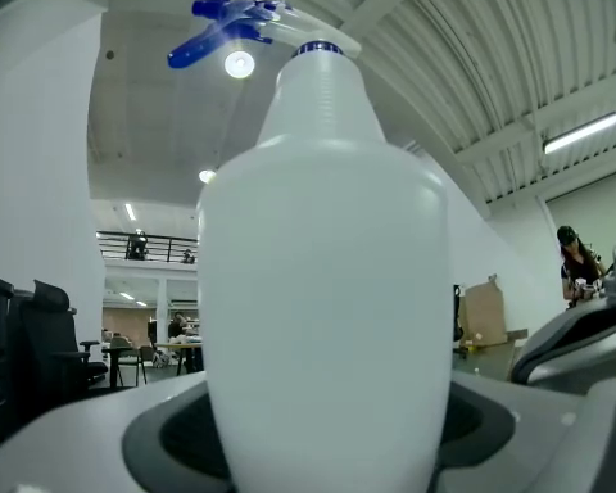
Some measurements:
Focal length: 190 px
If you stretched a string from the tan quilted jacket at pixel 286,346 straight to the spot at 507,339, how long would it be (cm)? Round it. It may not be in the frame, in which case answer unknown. unknown
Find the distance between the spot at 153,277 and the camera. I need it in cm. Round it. 444
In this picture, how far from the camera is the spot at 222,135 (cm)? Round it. 473
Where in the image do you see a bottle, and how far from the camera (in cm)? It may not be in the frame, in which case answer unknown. 326,337, 5 cm
